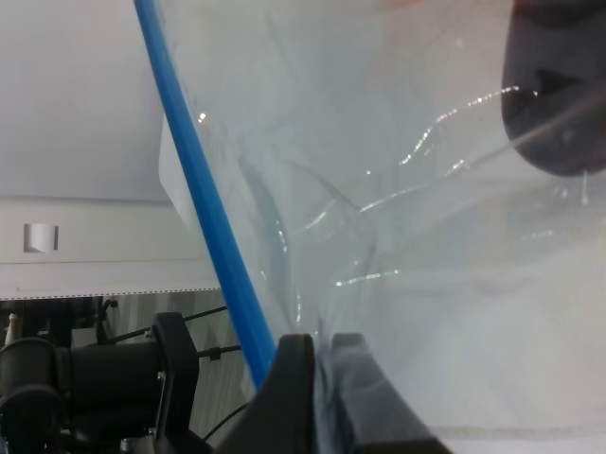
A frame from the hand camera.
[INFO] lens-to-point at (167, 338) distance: 61.5 centimetres
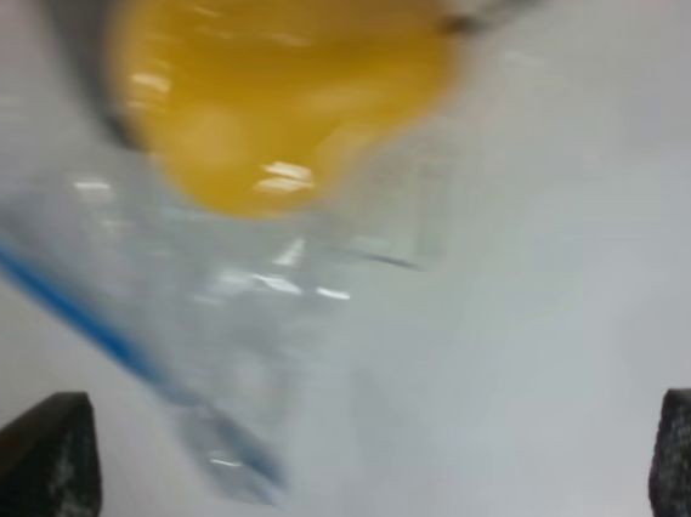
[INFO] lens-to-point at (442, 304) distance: 22.7 centimetres
